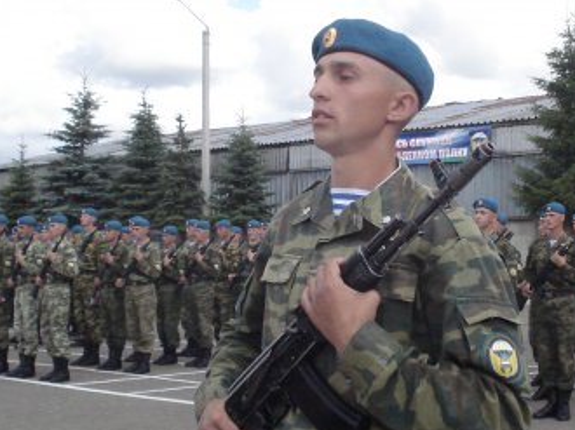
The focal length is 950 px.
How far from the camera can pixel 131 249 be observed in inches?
558

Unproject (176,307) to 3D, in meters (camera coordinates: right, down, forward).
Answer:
(-1.72, 1.44, 15.13)

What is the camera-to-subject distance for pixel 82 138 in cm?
3126

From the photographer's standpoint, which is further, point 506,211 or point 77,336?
point 506,211

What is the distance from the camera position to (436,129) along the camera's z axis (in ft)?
92.9

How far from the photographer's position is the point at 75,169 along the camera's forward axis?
3096cm

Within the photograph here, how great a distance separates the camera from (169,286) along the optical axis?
15.3 meters

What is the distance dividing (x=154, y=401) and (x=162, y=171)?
63.4 ft

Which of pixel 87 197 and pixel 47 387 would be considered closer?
pixel 47 387

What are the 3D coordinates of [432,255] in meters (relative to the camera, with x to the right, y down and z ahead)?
(0.34, 0.09, 2.22)

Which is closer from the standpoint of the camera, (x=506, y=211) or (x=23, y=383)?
(x=23, y=383)

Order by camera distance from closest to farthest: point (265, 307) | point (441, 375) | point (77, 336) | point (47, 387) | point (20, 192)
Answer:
point (441, 375) → point (265, 307) → point (47, 387) → point (77, 336) → point (20, 192)

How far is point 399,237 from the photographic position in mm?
2089

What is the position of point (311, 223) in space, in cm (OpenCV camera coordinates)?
(6, 2, 252)

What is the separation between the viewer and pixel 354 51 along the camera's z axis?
249 centimetres

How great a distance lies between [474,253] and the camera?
2.22 meters

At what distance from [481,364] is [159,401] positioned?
9.17 metres

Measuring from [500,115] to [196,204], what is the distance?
1057 centimetres

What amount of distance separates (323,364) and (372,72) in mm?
775

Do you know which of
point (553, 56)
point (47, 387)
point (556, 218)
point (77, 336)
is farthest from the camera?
point (553, 56)

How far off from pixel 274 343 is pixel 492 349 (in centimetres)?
52

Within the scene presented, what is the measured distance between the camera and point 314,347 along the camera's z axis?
2.22 m

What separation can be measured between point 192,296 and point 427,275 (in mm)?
12902
